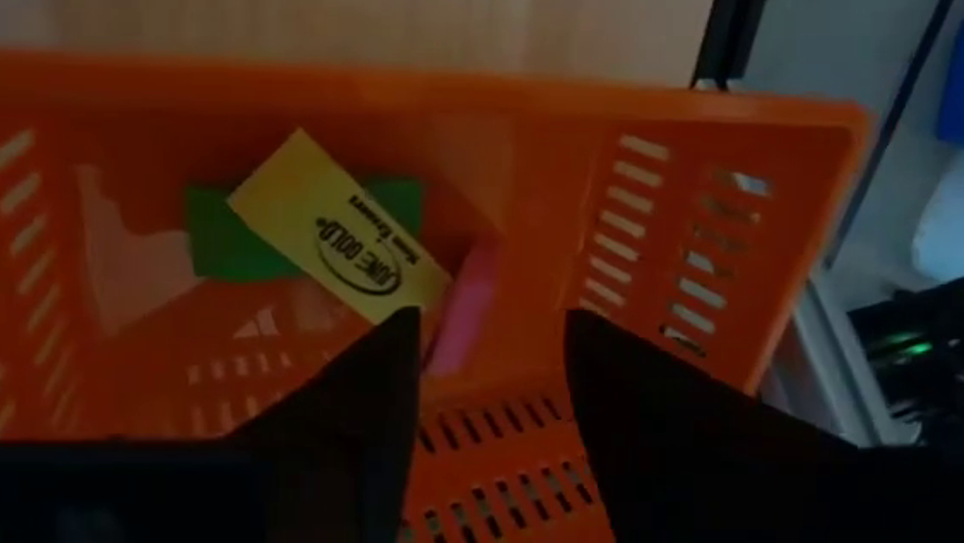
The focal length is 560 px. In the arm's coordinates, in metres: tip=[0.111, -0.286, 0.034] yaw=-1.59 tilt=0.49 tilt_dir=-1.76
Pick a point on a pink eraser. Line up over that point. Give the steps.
Pink eraser: pixel (468, 305)
Going straight down, the gripper lands at: (428, 267)
Gap right in the image ≈ 0.011 m
Gap up in the image ≈ -0.014 m
Image right, in the arm's axes = (cos(yaw), sin(yaw)) = (cos(-1.59), sin(-1.59)) = (-0.019, -1.000)
Image up, in the arm's axes = (-sin(yaw), cos(yaw)) = (1.000, -0.019)
Move = gap right · image right + gap up · image up = 0.011 · (-0.019, -1.000) + (-0.014) · (1.000, -0.019) = (-0.014, -0.011) m
Goal = tip + move = (0.111, -0.286) + (-0.014, -0.011) = (0.097, -0.297) m
Distance to move = √((-0.014)² + (-0.011)²) = 0.018 m
Lined up already (within 0.02 m)? 0.018 < 0.02, so yes
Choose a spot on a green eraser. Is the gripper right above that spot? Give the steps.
Green eraser: pixel (232, 252)
Going straight down, the gripper lands at: (428, 267)
Gap right in the image ≈ -0.043 m
Gap up in the image ≈ 0.010 m
Image right, in the arm's axes = (cos(yaw), sin(yaw)) = (cos(-1.59), sin(-1.59)) = (-0.019, -1.000)
Image up, in the arm's axes = (-sin(yaw), cos(yaw)) = (1.000, -0.019)
Move = gap right · image right + gap up · image up = -0.043 · (-0.019, -1.000) + 0.010 · (1.000, -0.019) = (0.011, 0.043) m
Goal = tip + move = (0.111, -0.286) + (0.011, 0.043) = (0.122, -0.243) m
Distance to move = √(0.011² + 0.043²) = 0.044 m
Lined up (within 0.02 m)? 0.044 ≥ 0.02, so no
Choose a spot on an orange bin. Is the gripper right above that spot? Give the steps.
Orange bin: pixel (654, 194)
Going straight down, the gripper lands at: (428, 267)
Gap right in the image ≈ 0.055 m
Gap up in the image ≈ 0.016 m
Image right, in the arm's axes = (cos(yaw), sin(yaw)) = (cos(-1.59), sin(-1.59)) = (-0.019, -1.000)
Image up, in the arm's axes = (-sin(yaw), cos(yaw)) = (1.000, -0.019)
Move = gap right · image right + gap up · image up = 0.055 · (-0.019, -1.000) + 0.016 · (1.000, -0.019) = (0.015, -0.055) m
Goal = tip + move = (0.111, -0.286) + (0.015, -0.055) = (0.126, -0.341) m
Distance to move = √(0.015² + (-0.055)²) = 0.057 m
Lined up (within 0.02 m)? 0.057 ≥ 0.02, so no
